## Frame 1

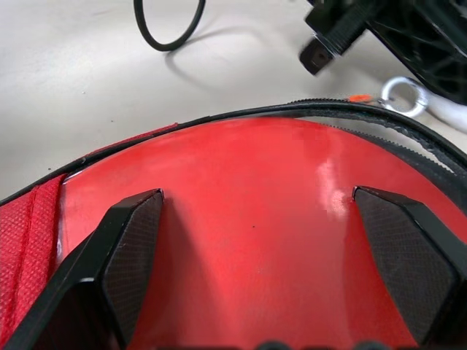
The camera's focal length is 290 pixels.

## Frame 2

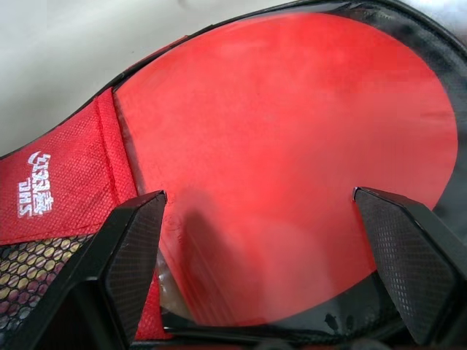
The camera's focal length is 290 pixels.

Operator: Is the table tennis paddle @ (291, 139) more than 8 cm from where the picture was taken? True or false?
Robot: true
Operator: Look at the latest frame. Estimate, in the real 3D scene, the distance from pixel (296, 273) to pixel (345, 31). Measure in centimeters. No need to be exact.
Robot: 12 cm
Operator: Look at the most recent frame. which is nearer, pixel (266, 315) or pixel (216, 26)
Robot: pixel (266, 315)
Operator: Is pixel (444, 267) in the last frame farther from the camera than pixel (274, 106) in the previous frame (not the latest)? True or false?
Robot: false
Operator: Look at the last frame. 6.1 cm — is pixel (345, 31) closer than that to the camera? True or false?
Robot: false
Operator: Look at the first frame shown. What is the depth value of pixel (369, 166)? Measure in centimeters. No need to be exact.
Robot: 11 cm
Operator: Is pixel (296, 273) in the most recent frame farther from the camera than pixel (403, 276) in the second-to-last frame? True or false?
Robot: true
